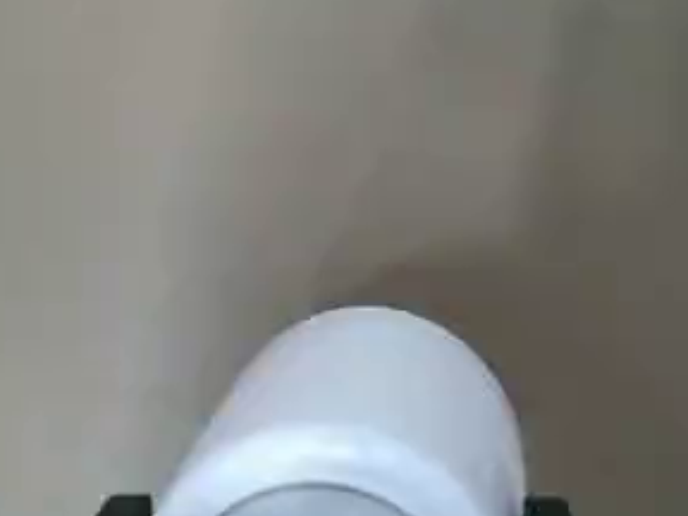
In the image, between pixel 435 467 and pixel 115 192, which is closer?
pixel 435 467

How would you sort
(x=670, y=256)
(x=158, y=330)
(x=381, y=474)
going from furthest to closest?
(x=158, y=330) → (x=670, y=256) → (x=381, y=474)

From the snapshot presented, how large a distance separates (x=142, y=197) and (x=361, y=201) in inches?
2.54

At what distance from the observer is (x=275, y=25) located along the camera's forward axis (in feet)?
0.873

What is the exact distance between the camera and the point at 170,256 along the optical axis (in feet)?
0.897

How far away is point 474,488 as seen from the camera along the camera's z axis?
13.8cm

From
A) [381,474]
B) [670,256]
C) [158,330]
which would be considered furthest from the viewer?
[158,330]

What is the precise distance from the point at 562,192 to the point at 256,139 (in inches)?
3.48

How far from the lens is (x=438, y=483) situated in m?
0.134

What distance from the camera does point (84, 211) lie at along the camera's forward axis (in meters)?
0.276

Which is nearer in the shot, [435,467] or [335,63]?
[435,467]

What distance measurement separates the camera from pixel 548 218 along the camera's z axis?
259 millimetres

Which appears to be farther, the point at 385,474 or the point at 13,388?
the point at 13,388

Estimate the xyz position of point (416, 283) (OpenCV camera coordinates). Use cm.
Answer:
(2.1, 0.7, 26.5)

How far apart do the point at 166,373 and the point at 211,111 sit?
0.078 m

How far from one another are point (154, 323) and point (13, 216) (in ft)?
0.174

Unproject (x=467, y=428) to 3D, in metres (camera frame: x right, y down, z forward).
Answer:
(0.021, 0.028, 0.154)

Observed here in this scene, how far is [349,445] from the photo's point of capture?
0.134 meters

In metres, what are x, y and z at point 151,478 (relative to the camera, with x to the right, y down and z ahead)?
(-0.056, 0.065, 0.278)

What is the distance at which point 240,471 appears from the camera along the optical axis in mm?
135

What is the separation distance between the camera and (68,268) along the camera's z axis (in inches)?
10.94

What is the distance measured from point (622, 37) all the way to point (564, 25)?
1.6 centimetres

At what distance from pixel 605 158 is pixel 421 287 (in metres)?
0.063
